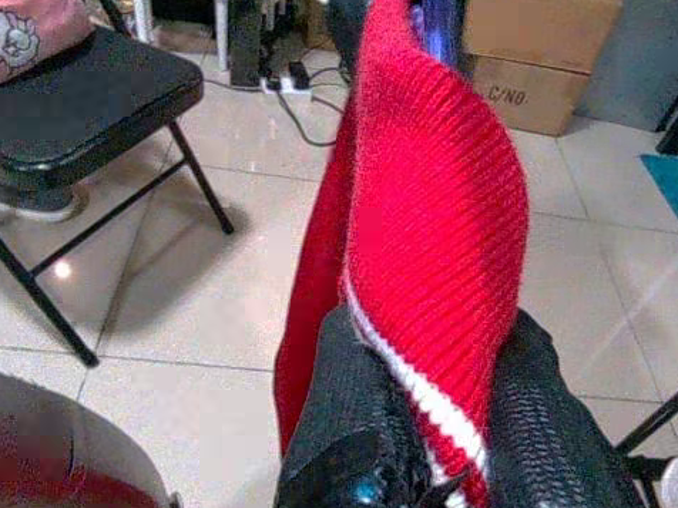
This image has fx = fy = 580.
How far is the red shirt at (432,207) from me, looking through this camera? (Unit: cm)

6.4

Distance of point (49,337) from the lens? (Unit: cm)

101.0

Estimate depth: point (486,413). (Unit: cm)

5.9

Give me the range from the camera to point (352,386). (Unit: cm)

6.0

Is point (445,325) further back in the scene than point (98,386)? True or false?

False

Tell me: point (160,332) or point (348,345), which is nearer the camera?

point (348,345)

What distance is there between point (445,325) and the red shirt at (432,207)? (Unit: cm)

1.3

